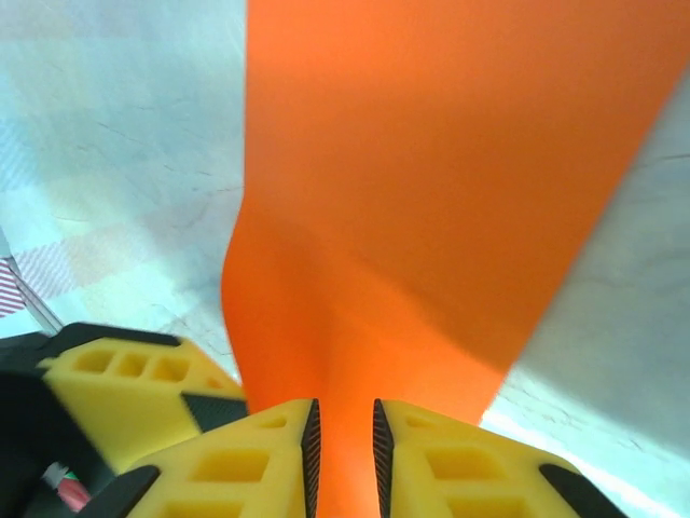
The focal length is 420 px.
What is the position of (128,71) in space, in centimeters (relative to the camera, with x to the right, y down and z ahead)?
(-8.3, -7.4, 16.5)

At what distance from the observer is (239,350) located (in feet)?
0.580

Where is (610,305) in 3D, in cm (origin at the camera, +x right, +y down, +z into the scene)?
(5.1, 0.9, 7.9)

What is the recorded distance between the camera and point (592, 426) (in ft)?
0.297

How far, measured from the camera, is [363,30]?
3.60 inches

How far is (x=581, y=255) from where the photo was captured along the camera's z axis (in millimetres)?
79

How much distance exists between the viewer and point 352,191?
11.1cm

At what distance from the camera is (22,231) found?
0.426m

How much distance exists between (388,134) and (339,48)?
2.3 cm

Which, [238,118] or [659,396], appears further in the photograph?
[238,118]

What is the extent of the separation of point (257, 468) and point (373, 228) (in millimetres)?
64

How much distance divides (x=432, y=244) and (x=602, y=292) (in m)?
0.036

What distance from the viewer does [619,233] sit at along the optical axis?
7.4 cm

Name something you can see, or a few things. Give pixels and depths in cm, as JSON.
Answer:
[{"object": "orange paper", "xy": [431, 183], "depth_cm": 9.5}]

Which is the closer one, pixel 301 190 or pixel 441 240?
pixel 441 240

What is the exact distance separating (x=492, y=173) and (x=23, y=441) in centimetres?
16.1

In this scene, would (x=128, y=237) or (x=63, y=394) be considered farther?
(x=128, y=237)

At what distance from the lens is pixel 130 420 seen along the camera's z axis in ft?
0.428
